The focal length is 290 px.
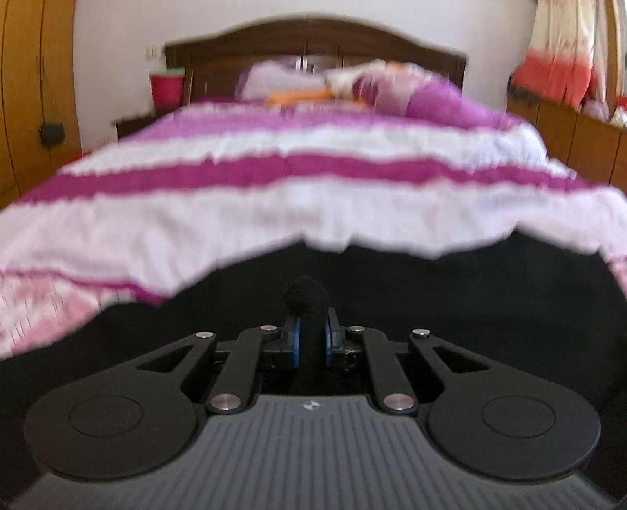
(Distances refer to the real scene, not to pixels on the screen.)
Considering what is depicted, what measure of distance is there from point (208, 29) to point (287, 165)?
6.013 feet

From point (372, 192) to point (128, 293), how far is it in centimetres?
28.4

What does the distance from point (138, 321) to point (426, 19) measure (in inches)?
91.62

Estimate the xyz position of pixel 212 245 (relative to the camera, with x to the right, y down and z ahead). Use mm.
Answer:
(-93, -1, 260)

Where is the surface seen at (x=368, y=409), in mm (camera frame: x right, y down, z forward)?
(12, 36, 57)

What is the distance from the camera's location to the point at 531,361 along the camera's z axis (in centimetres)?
14.5

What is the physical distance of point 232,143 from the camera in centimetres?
62.5

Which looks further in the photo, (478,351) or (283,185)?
(283,185)

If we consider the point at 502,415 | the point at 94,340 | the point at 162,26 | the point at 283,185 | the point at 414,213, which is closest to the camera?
the point at 502,415

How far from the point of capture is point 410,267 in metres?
0.231

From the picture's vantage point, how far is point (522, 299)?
7.73 inches

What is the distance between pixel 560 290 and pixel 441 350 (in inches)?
8.69

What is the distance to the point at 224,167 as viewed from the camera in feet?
1.556

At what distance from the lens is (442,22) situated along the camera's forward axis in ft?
4.938

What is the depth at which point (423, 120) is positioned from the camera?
0.872 m

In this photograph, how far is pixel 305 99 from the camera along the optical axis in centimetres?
129.3

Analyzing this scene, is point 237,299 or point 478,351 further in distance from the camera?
point 237,299

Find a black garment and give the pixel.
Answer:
(451, 306)
